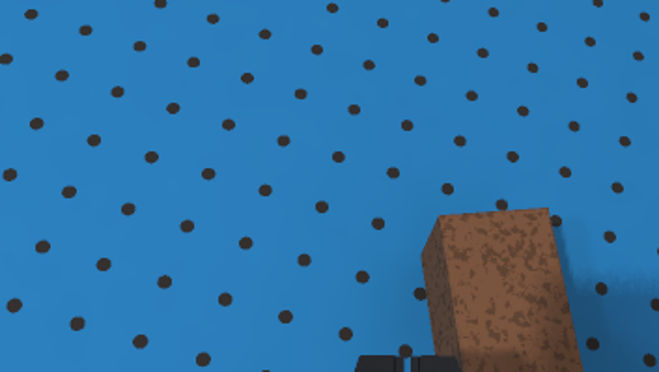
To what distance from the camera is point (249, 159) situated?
0.252m

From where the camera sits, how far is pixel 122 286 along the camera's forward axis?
23.2cm

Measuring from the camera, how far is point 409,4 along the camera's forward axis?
28.1cm

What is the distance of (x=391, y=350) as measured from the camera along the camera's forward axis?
227 mm

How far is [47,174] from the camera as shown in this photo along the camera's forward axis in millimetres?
246

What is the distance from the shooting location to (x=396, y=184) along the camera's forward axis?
250 millimetres

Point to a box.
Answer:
[506,322]

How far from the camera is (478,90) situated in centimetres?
26.7
